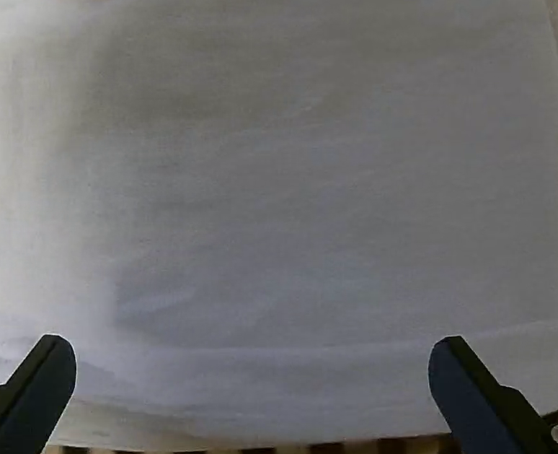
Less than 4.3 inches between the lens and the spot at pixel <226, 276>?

no

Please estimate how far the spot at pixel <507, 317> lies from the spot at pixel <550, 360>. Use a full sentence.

A straight line from the spot at pixel <507, 317> to the spot at pixel <550, 360> would be 1.9 inches long.

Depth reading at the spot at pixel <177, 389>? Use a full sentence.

The photo places the spot at pixel <177, 389> at a depth of 9.7 inches.

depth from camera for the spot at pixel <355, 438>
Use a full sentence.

Measured from the camera, the spot at pixel <355, 438> is 9.4 inches away.

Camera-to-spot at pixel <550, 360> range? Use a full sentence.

The distance from the camera to the spot at pixel <550, 360> is 9.6 inches.

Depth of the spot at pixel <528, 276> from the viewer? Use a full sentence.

Seen from the camera, the spot at pixel <528, 276> lies at a depth of 9.6 inches.

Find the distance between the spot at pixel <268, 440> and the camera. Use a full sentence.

Along the camera's viewing axis, the spot at pixel <268, 440> is 9.5 inches out.

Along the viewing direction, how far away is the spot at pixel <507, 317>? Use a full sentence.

The spot at pixel <507, 317> is at a depth of 9.7 inches.

